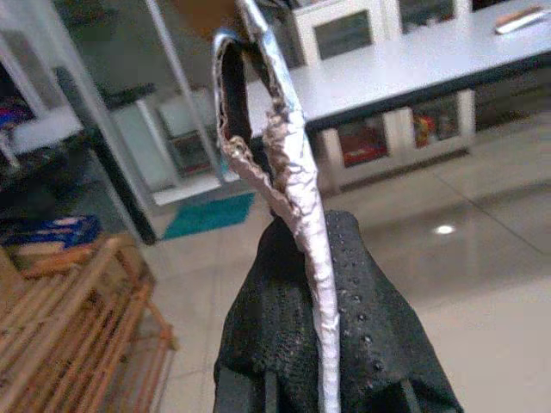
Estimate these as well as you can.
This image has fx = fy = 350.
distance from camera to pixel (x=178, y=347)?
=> 115.7 cm.
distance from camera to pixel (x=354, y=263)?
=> 6.7 cm.
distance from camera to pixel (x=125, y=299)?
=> 119.2 cm.
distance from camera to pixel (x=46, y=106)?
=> 127.5 cm.
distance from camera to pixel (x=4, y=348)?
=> 71.6 cm.
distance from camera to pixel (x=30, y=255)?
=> 107.2 cm.
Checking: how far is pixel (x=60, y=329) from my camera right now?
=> 71.4 cm.
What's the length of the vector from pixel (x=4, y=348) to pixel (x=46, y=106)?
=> 91.4 cm.
